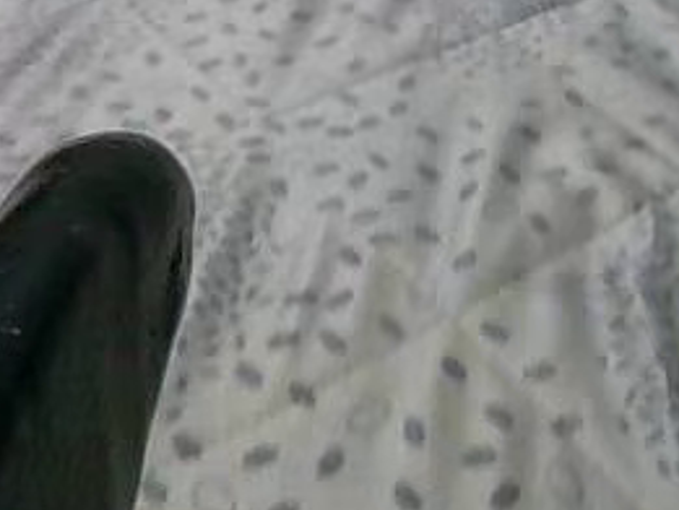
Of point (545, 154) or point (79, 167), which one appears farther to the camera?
point (545, 154)

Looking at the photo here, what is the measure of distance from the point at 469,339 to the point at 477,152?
0.255 feet

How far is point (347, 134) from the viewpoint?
34.3 centimetres

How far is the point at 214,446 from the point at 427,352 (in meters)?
0.059

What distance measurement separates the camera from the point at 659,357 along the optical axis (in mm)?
278

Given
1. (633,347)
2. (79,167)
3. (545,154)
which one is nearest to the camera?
(79,167)

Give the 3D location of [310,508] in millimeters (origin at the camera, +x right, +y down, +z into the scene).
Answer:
(-6, 57, 249)

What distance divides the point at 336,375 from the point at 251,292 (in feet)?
0.120

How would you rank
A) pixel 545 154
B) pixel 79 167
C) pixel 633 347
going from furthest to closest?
pixel 545 154 > pixel 633 347 > pixel 79 167

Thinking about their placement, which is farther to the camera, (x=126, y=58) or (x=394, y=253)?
(x=126, y=58)

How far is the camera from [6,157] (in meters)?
0.334

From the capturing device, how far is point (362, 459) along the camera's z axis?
25.8 centimetres

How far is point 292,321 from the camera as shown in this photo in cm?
28.7

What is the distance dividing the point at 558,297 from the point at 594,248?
24 mm

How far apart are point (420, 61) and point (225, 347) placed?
142 millimetres

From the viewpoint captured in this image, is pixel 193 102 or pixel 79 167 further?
pixel 193 102

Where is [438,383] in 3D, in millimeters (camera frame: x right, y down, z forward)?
(25, 33, 273)

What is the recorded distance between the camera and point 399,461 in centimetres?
25.7

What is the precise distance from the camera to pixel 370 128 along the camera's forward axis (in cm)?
34.5

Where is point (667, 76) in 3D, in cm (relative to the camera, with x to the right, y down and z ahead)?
(11.8, -6.4, 36.7)

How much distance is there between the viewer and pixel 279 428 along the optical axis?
0.264 meters

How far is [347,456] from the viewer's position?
0.847 ft

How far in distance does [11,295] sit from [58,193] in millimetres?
18
